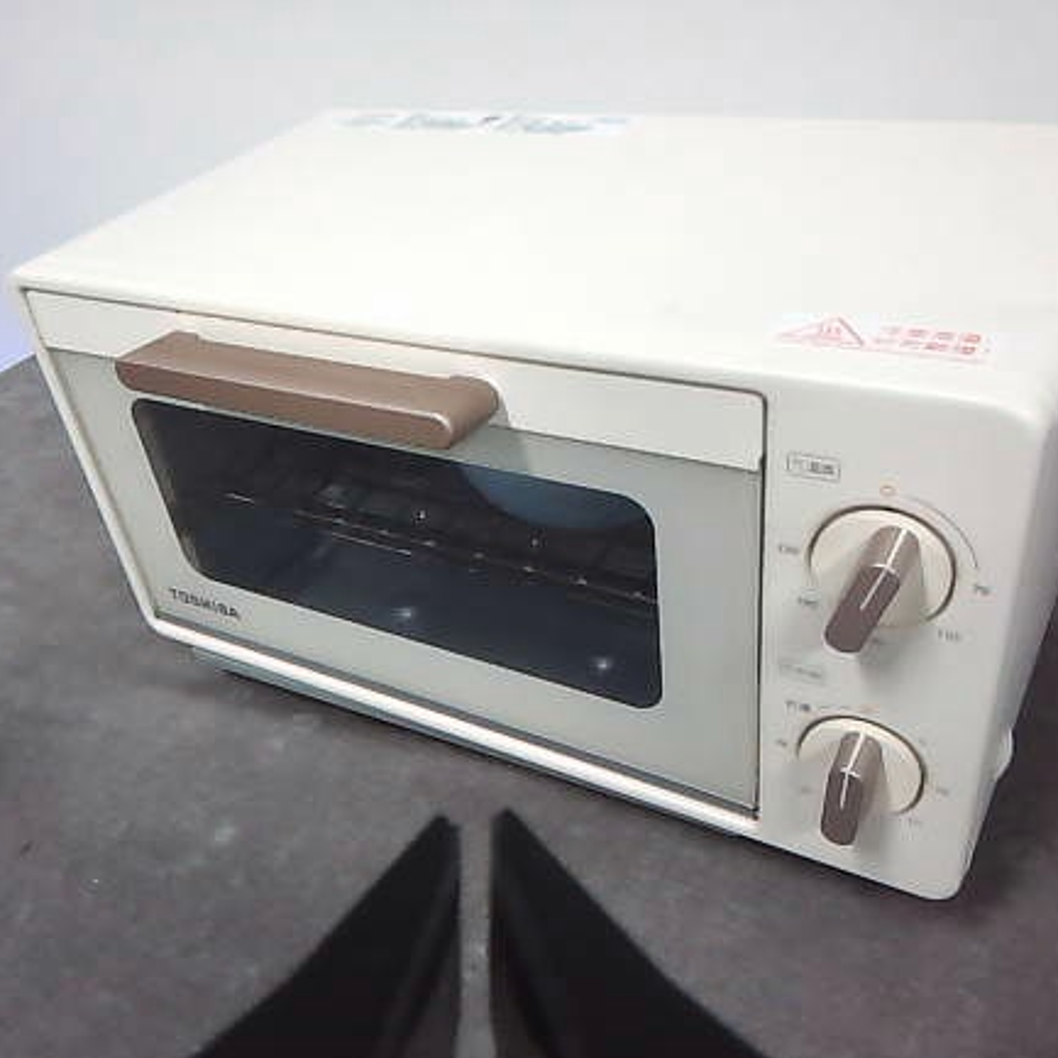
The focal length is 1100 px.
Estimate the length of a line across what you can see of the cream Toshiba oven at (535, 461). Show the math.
Physical size ~ 26.4 cm
Edge pixels: (480, 747), (601, 119)
Apparent size = sqrt((601 - 480)**2 + (747 - 119)**2) = 640 px
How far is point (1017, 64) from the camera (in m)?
0.56
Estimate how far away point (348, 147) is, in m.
0.49
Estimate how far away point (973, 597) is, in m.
0.28
